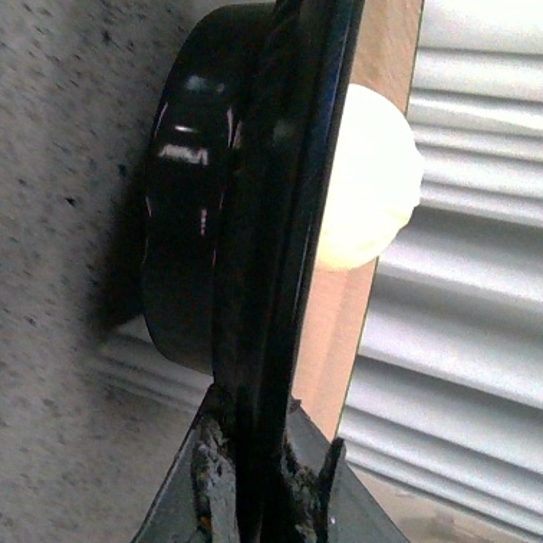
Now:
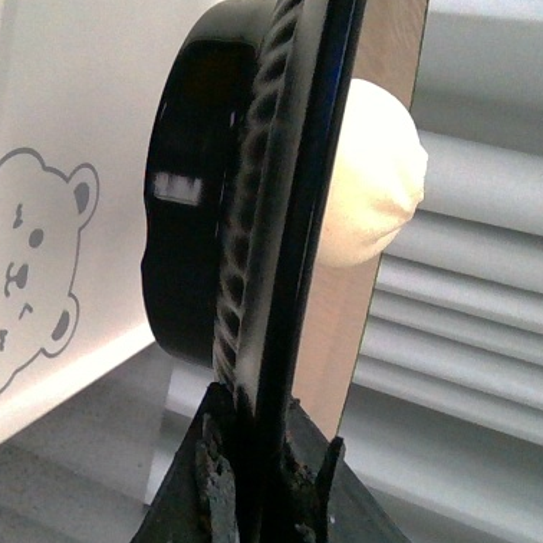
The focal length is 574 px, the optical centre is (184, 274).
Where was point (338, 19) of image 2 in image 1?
on the gripper
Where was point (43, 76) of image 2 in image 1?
out of view
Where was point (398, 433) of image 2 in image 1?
out of view
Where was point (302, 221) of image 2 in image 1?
on the gripper
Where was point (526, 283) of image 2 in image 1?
out of view
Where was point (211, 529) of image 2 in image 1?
on the gripper
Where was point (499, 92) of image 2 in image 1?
out of view
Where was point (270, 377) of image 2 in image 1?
on the gripper
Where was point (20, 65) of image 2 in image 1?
out of view
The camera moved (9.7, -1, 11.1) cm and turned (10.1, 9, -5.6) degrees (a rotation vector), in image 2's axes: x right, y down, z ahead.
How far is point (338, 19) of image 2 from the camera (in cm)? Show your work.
Same point in image 1: it moves with the camera, so can't triangulate
Depth by eye ≈ 6.8 cm
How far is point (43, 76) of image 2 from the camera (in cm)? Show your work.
Same point in image 1: out of view, so can't triangulate
Depth by eye ≈ 23.2 cm
